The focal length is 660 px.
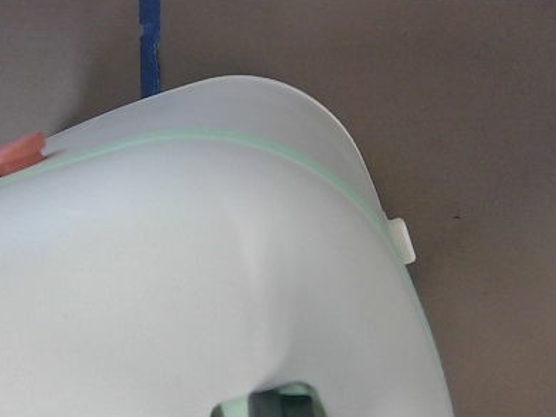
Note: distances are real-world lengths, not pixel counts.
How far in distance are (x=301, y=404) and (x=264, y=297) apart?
0.087 feet

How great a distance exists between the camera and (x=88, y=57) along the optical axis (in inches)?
12.25

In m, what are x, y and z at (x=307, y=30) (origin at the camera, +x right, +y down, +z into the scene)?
(0.013, -0.082, 0.300)

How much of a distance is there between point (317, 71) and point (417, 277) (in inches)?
4.62

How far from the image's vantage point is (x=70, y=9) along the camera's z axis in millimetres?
304

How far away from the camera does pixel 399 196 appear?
12.82 inches

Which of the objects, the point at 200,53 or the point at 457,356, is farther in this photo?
the point at 457,356

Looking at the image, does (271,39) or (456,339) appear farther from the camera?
(456,339)

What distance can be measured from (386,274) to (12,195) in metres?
0.10

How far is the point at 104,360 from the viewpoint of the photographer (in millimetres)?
152

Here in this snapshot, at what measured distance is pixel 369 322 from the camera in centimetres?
15.8

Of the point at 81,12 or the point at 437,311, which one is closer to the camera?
the point at 81,12

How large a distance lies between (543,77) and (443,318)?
0.424 feet

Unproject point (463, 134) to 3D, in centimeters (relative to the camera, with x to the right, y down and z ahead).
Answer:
(8.6, -3.5, 31.2)

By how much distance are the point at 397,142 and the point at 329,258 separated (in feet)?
0.57

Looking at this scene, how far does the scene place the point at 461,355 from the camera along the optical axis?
35.4cm

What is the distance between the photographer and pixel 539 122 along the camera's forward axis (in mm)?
308

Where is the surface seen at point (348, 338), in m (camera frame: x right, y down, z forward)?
(0.016, 0.030, 0.155)

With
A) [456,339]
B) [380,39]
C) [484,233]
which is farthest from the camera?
[456,339]

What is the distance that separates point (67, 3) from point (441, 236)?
214 mm

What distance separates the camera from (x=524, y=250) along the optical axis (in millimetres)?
331

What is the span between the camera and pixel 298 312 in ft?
0.49

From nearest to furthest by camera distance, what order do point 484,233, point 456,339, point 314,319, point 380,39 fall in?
point 314,319
point 380,39
point 484,233
point 456,339
